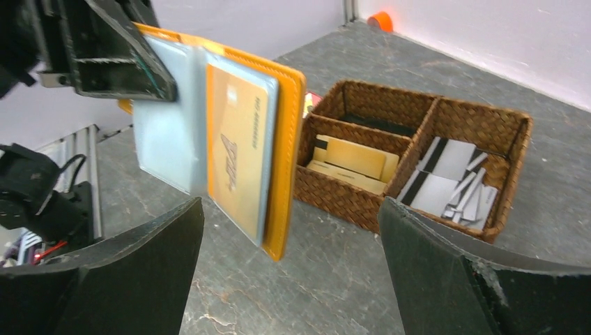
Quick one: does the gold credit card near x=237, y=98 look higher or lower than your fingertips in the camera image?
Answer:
Higher.
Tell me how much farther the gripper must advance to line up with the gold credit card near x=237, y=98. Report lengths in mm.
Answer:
38 millimetres.
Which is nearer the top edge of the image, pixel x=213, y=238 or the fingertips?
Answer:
The fingertips.
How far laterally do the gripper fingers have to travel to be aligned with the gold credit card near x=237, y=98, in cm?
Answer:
2.6 centimetres to the left.
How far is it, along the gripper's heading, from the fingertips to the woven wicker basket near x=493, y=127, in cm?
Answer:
20.5 centimetres.
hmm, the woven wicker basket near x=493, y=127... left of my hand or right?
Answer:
Right.
